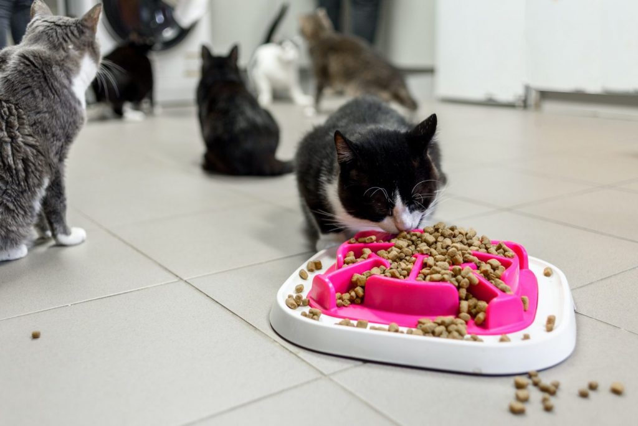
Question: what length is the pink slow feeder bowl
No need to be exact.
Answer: 29cm

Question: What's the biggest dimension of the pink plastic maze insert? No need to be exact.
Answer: 22cm

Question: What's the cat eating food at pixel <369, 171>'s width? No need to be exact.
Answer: 17cm

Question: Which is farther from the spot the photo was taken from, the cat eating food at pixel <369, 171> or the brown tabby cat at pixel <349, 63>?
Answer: The brown tabby cat

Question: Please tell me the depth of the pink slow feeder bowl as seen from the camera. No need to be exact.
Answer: 88cm

